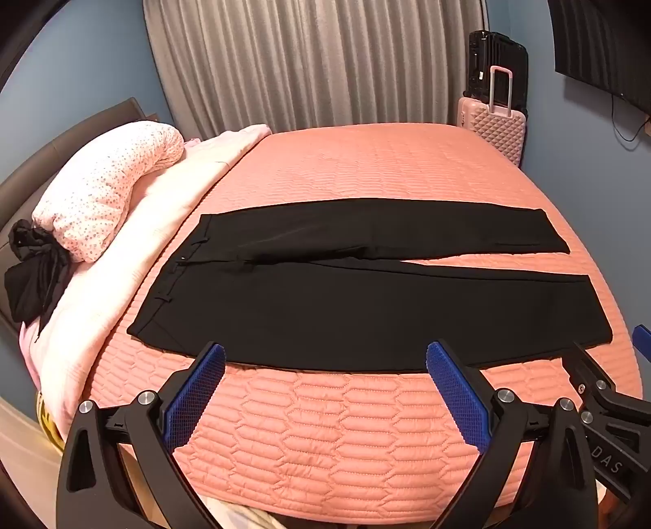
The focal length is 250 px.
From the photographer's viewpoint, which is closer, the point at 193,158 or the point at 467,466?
the point at 467,466

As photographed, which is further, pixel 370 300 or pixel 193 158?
pixel 193 158

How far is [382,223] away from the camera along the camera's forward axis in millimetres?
506

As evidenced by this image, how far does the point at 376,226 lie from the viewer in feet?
1.635

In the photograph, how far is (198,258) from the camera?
505 mm

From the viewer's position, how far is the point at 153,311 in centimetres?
41.5

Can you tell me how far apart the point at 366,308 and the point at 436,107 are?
5.567ft

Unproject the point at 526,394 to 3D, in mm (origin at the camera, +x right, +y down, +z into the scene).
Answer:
(274, 165, 234)

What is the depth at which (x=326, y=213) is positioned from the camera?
1.842ft

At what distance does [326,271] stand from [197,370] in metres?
0.356

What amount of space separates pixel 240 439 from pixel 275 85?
1926 millimetres

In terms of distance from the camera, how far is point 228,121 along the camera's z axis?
1603 mm

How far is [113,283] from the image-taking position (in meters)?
0.458

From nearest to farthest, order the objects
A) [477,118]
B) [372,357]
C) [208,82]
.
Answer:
[372,357], [477,118], [208,82]

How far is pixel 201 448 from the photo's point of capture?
25.1 cm

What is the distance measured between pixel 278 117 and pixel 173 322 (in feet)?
5.612

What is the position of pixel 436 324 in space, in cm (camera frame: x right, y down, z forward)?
(15.9, 7.4, 33.5)

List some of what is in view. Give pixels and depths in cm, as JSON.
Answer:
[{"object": "bed", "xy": [366, 163], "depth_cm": 76.7}]
